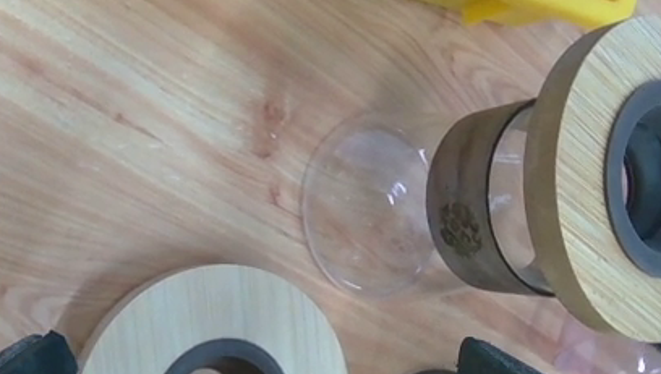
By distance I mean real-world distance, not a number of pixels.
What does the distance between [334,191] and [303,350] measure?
80 millimetres

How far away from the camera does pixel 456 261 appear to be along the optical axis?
26.1 centimetres

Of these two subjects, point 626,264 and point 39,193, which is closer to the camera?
point 626,264

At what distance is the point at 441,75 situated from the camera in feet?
1.23

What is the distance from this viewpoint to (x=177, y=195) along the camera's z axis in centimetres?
28.9

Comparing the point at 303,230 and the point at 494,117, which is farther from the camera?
the point at 303,230

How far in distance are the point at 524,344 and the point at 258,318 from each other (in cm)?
18.5

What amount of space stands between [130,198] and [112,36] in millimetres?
64

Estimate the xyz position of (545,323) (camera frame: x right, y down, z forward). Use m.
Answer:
(0.121, 0.078, 0.406)

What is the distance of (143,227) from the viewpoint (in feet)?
0.92

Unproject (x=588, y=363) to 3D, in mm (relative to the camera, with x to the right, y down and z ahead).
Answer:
(153, 106, 425)

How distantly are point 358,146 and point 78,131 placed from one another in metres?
0.13

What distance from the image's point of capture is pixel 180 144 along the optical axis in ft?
0.95

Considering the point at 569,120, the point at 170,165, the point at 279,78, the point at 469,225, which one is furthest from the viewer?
the point at 279,78

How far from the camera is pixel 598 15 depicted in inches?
13.58

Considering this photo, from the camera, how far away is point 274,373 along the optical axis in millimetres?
278

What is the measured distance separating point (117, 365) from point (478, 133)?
15.3 cm

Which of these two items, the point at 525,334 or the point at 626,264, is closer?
the point at 626,264

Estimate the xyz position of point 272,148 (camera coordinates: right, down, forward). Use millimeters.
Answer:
(-26, -17, 315)

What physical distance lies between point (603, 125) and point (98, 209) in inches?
7.10

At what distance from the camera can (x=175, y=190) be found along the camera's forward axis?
0.945 ft

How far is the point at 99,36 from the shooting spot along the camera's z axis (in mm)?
276

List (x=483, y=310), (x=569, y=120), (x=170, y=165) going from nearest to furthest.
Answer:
(x=569, y=120)
(x=170, y=165)
(x=483, y=310)
